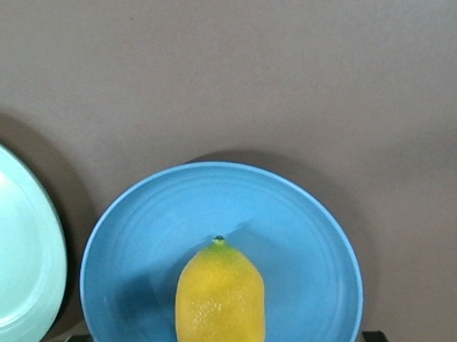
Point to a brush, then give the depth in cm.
I don't see the brush anywhere in the frame.
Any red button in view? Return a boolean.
False
